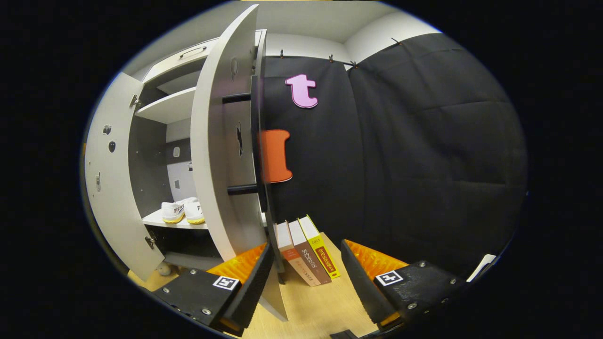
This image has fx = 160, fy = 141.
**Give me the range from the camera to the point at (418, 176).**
56.6 cm

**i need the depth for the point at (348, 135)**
79.4 cm

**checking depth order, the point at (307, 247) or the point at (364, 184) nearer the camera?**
the point at (307, 247)

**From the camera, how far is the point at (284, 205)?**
75.7 cm

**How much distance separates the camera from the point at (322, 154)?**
77.2 cm

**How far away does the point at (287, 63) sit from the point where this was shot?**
70.4 cm

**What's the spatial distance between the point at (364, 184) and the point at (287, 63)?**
99.8 cm

